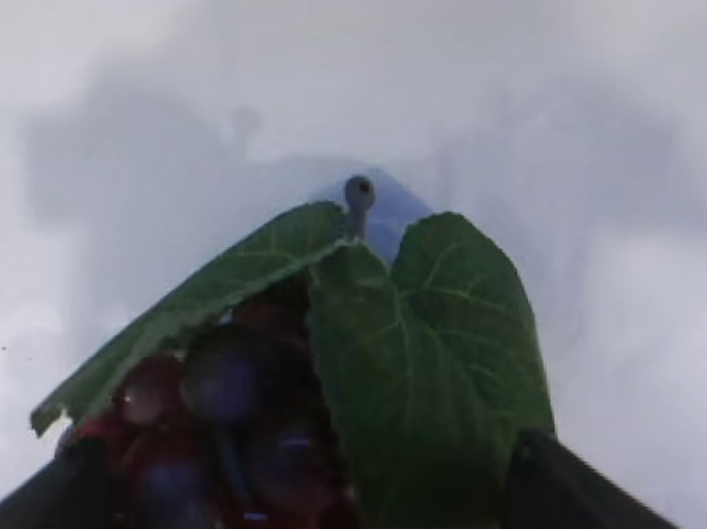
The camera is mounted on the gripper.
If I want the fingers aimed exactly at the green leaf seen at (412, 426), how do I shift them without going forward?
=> Right: 0.7 in; up: 0.5 in
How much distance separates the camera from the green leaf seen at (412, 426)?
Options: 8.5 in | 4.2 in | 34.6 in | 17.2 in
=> 4.2 in
